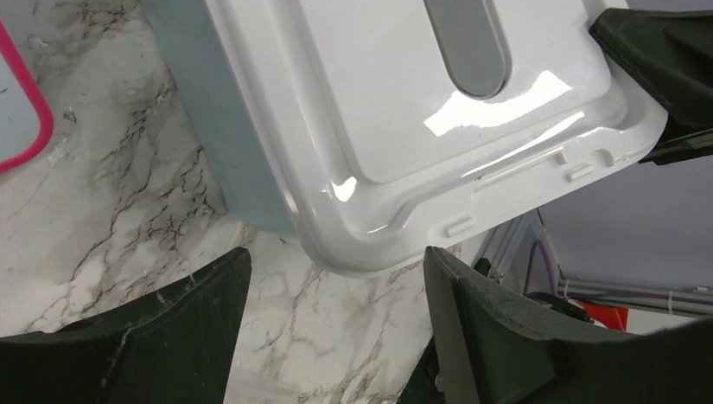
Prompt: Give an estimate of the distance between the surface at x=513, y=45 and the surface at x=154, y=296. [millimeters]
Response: About 188mm.

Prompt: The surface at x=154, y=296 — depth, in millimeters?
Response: About 94mm.

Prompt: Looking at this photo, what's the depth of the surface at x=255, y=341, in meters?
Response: About 0.316m.

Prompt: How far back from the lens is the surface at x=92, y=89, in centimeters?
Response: About 24.4cm.

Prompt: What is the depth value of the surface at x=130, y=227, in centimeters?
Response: About 25.6cm.

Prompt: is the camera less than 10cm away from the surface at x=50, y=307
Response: Nope.

